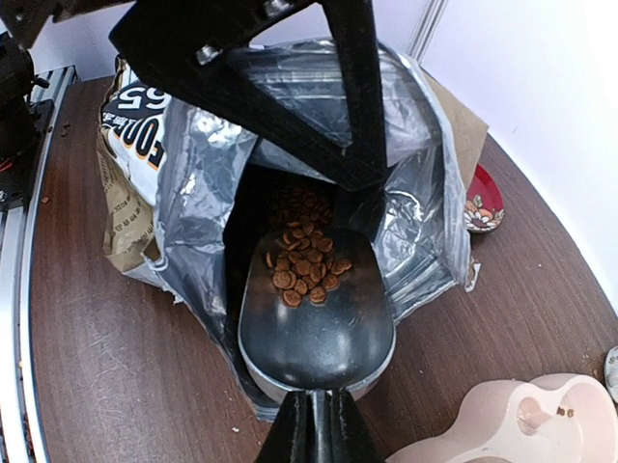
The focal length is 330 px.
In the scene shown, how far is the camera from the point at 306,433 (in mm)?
73

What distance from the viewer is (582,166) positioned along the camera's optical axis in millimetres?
409

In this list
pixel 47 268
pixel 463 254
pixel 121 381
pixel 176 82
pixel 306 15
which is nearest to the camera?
pixel 176 82

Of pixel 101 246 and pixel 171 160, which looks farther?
pixel 101 246

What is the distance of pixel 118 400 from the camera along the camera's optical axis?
0.192m

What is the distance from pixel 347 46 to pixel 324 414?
0.093m

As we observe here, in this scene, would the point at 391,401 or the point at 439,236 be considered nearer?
the point at 439,236

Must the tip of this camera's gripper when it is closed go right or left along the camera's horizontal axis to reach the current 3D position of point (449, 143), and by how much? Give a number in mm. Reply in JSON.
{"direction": "right", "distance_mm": 38}

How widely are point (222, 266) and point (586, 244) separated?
0.577 metres

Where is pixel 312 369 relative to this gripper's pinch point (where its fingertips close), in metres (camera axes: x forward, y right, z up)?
(0.003, -0.002, 0.011)

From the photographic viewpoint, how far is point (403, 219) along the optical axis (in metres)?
0.144

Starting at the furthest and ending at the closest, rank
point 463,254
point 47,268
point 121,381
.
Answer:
1. point 47,268
2. point 121,381
3. point 463,254

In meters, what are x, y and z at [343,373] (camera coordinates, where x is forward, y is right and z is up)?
(0.095, 0.009, -0.045)

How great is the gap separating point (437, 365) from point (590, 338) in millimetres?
271

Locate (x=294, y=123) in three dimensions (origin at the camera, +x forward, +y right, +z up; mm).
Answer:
(90, -5, 30)

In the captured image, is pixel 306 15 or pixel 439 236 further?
pixel 306 15

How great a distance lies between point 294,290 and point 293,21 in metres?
0.568

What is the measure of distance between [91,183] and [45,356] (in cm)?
18.7

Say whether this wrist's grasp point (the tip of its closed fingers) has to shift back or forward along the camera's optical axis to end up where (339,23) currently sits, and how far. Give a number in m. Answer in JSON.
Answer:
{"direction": "back", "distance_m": 0.029}

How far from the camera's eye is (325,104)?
9.2 centimetres

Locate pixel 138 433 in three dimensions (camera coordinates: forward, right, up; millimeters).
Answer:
(182, -128, -149)

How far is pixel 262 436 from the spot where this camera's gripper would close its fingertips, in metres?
0.153

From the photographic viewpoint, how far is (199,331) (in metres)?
0.242

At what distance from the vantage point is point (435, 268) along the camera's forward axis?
133mm

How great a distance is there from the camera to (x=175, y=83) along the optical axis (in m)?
0.073

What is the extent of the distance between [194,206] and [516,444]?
0.274m

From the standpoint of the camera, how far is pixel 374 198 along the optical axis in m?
0.161
